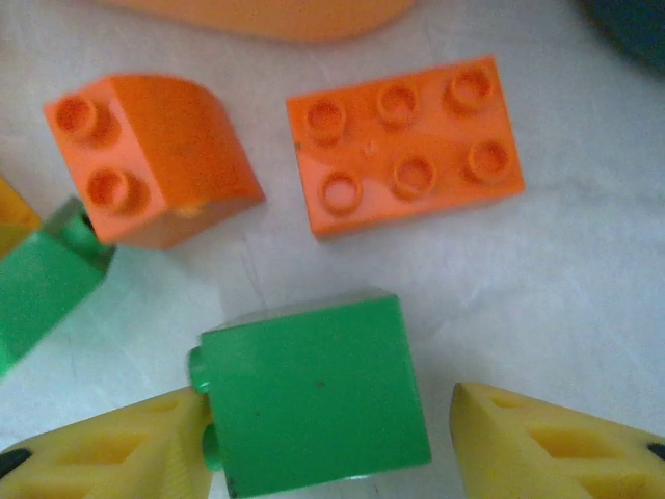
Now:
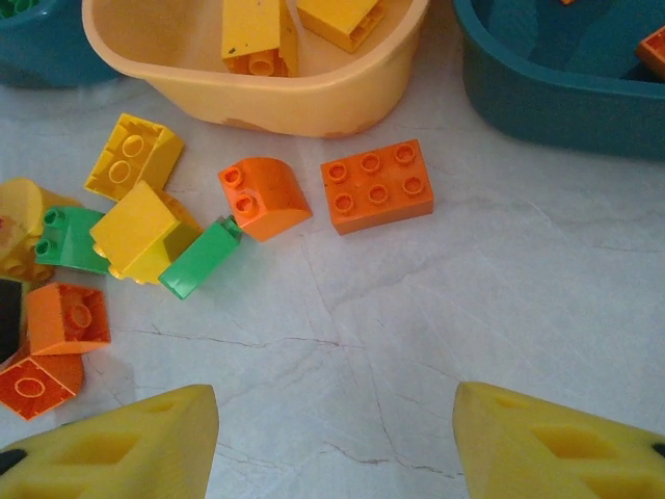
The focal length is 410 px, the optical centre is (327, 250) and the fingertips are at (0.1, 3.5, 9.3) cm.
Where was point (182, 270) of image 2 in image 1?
out of view
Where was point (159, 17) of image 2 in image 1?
out of view
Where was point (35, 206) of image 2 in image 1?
out of view
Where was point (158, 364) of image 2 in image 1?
out of view
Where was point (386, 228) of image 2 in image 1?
[409, 230]
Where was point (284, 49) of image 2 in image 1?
out of view
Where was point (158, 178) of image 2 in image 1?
out of view
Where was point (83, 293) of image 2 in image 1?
out of view
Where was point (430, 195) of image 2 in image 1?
[518, 183]
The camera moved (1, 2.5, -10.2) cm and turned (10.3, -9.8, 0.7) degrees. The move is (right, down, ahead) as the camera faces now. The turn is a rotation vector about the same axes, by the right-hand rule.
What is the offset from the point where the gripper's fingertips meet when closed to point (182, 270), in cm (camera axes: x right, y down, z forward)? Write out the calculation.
Match in image 1: out of view, so can't triangulate
Depth by eye ≈ 18.6 cm
Right of the camera = (x - centre x) · depth / focal length = (182 - 327) · 18.6 / 410 = -6.6 cm
Down from the camera = (y - centre y) · depth / focal length = (270 - 250) · 18.6 / 410 = 0.9 cm
Offset = (right, down, depth) - fingertips = (-6.6, 0.9, 18.6) - (0.1, 3.5, 9.3) = (-6.7, -2.6, 9.3) cm
Between the fingers? no
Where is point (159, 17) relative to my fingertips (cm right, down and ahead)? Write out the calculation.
Match in image 1: out of view, so can't triangulate
Depth by eye ≈ 23.0 cm
Right of the camera ≈ -9.6 cm
Down from the camera ≈ -13.3 cm
Offset = (right, down, depth) - fingertips = (-9.6, -13.3, 23.0) - (0.1, 3.5, 9.3) = (-9.7, -16.8, 13.7) cm
Between the fingers? no
